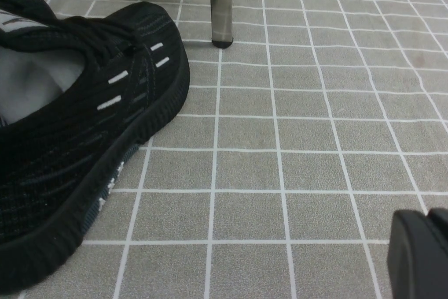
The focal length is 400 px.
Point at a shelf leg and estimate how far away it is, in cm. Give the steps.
Location: (222, 12)
Edges: (211, 15), (232, 14)
Apparent span = √((232 - 211)² + (15 - 14)²) = 21 px
Actual span ≈ 2.0 cm
Depth = focal length · actual span / apparent span = 400 · 2.0 / 21 = 38.1 cm
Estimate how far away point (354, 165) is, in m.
0.284
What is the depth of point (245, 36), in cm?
41.5
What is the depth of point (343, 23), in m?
0.447
